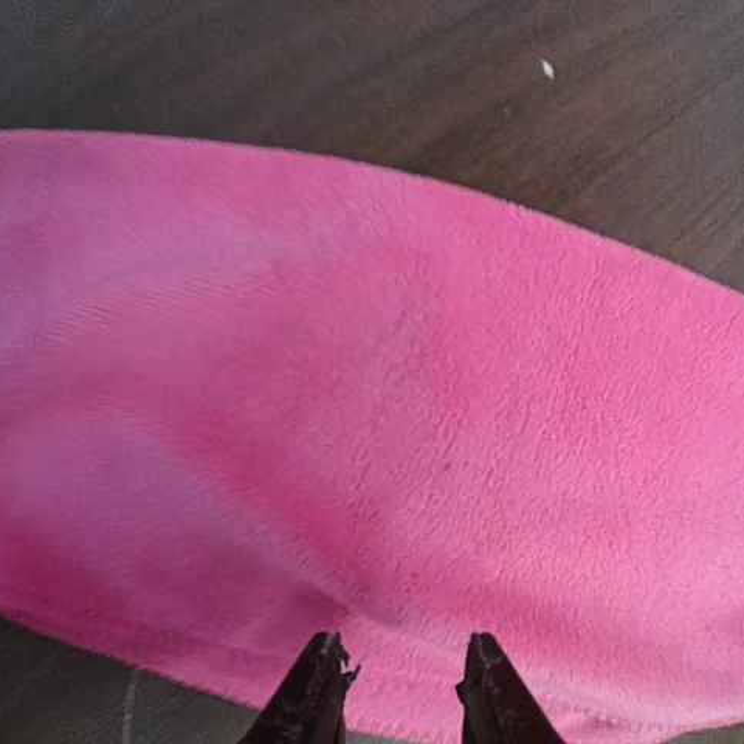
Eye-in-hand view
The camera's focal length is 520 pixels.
Prompt: How much left-right adjustment before the fingers are lined up with the pink towel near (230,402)?
Response: Left by 46 mm

Prompt: How far ahead along the tool axis is the pink towel from the TCP?
Response: 58 mm

Prompt: The pink towel: how far above or below the gripper axis, as the wrist camera sees it?
Response: Up by 27 mm

